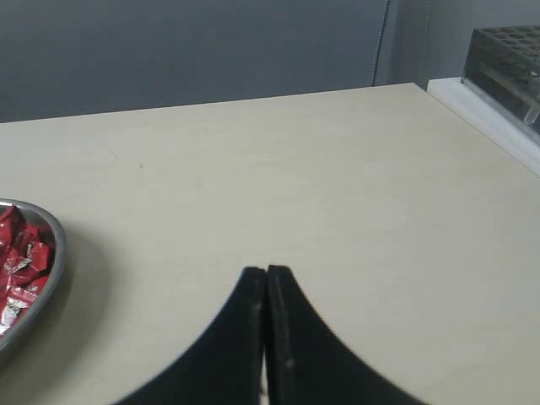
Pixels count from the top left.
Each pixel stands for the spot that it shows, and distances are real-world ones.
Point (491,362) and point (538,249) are 14.3 cm apart.
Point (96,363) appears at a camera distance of 30.3 cm.
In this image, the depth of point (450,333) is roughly 31.4 cm.
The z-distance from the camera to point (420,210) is 43.6 cm.
